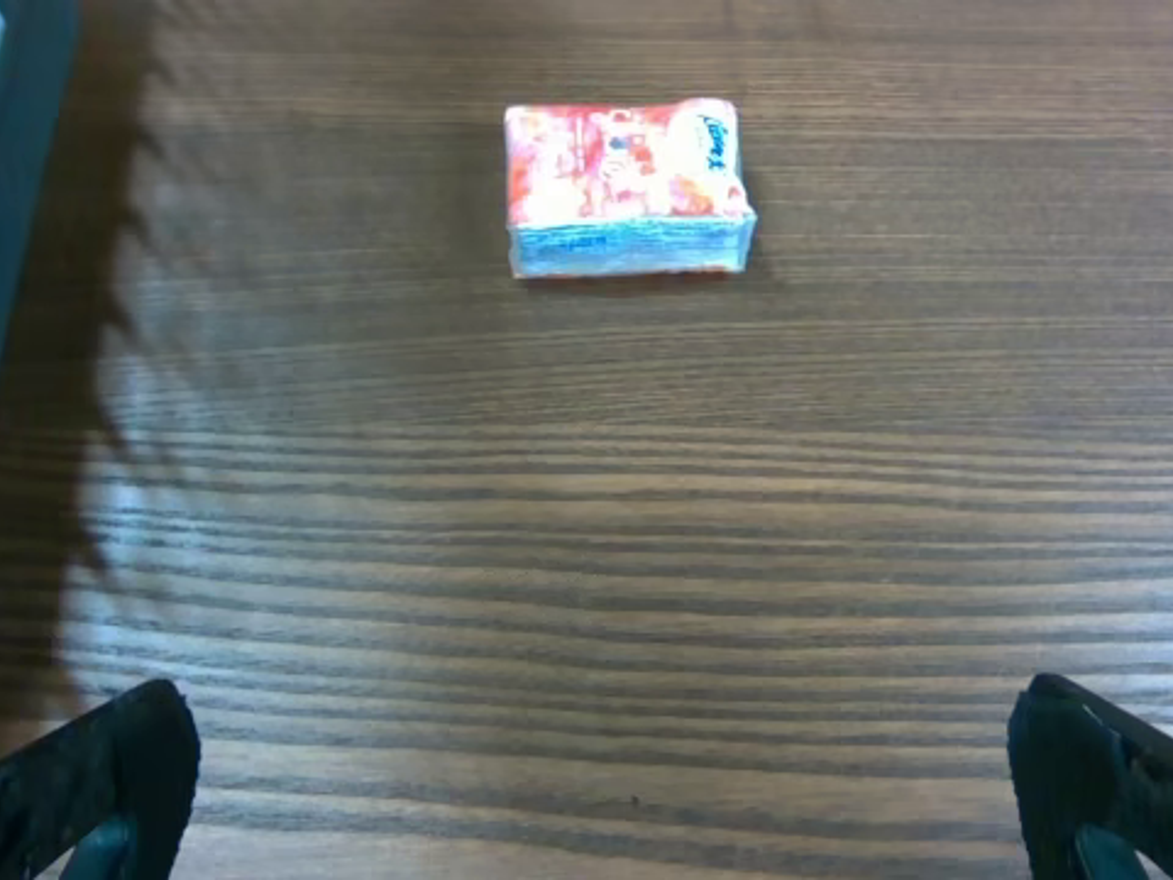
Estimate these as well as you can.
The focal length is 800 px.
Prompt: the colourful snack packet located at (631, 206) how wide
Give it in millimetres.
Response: 69

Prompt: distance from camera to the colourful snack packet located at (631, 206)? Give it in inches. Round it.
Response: 9

